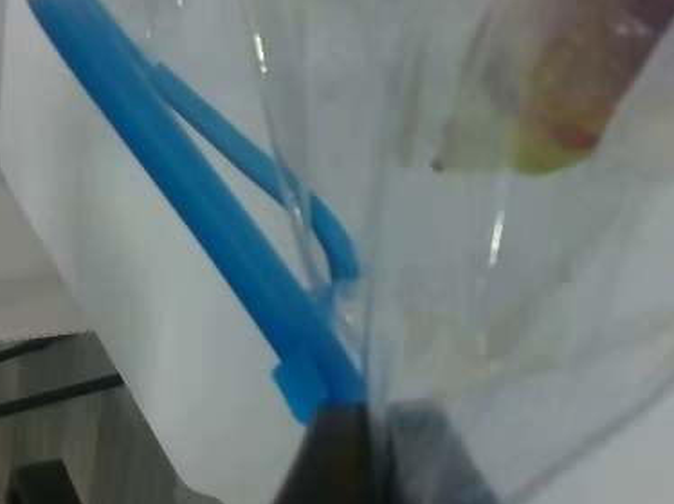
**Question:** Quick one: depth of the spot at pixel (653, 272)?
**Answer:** About 28.4 cm from the camera.

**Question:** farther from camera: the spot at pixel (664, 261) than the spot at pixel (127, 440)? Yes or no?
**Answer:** no

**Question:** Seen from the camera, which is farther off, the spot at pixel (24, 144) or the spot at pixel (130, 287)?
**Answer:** It would be the spot at pixel (24, 144).

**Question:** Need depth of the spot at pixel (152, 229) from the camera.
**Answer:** That's 57.7 cm.

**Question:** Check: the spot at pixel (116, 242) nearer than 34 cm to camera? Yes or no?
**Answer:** no

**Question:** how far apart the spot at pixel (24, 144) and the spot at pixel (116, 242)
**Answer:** About 18.5 cm, straight-line.

